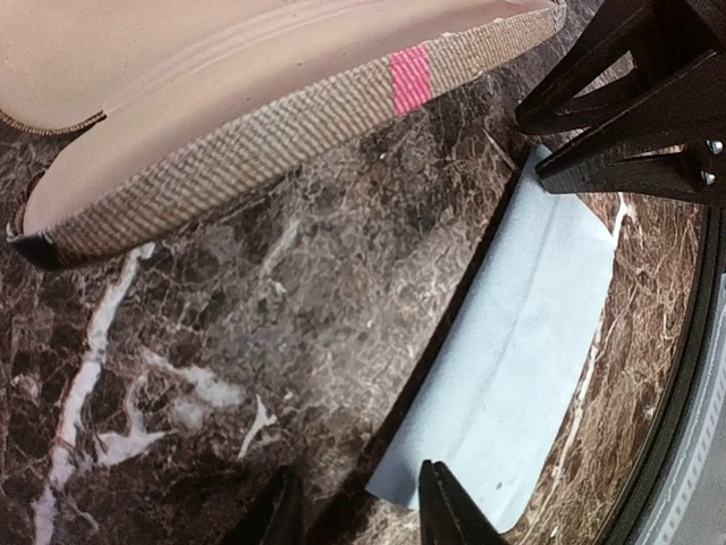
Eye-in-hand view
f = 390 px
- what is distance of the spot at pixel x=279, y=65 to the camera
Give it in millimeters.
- 100 millimeters.
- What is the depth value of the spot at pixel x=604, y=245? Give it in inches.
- 6.0 inches.
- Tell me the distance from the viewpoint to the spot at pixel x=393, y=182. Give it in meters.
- 0.116 meters.
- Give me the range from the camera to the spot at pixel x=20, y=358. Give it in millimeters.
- 73 millimeters.
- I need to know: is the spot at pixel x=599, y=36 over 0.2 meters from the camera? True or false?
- False.
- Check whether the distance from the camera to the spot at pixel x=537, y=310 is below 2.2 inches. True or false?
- False.
